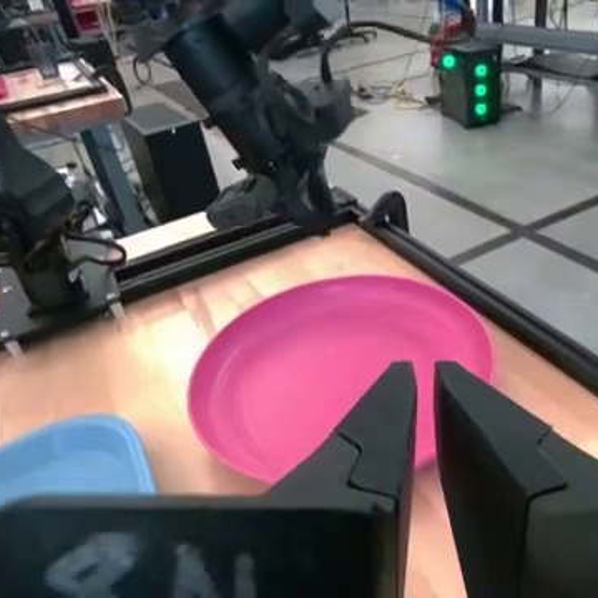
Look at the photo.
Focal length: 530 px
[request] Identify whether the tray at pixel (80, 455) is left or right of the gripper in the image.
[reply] left
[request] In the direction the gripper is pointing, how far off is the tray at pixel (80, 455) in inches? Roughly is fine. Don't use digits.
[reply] ten inches
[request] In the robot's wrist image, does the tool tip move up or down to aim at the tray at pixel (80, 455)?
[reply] down
